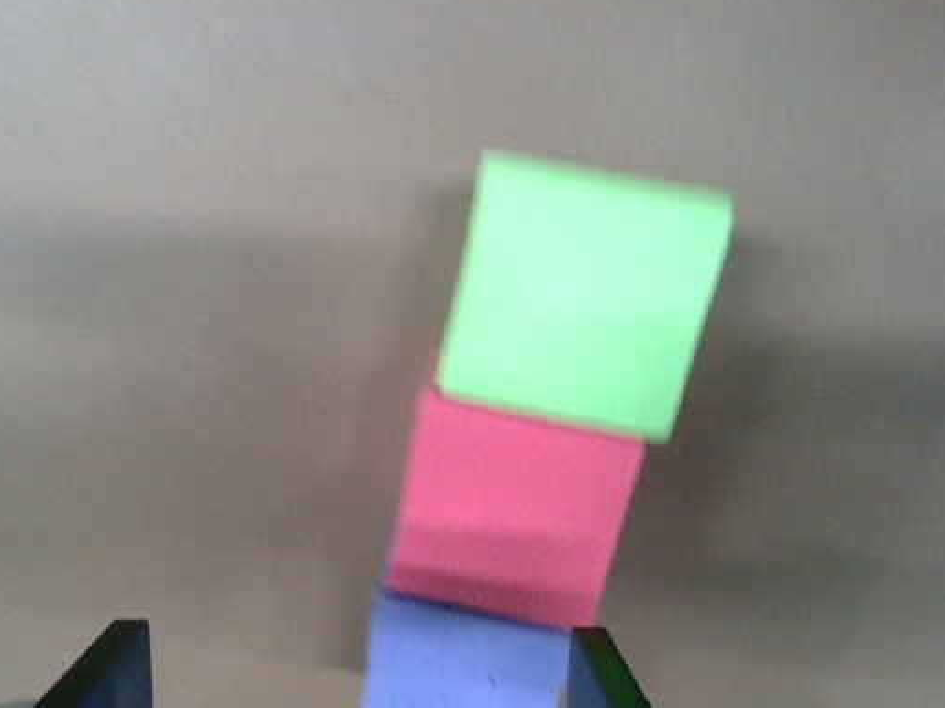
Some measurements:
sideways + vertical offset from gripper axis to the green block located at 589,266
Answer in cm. right 5.5 and up 9.2
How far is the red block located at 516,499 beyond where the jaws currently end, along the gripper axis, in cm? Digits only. 3.3
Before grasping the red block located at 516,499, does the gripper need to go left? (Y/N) N.
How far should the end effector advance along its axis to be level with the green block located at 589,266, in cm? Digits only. 1.5
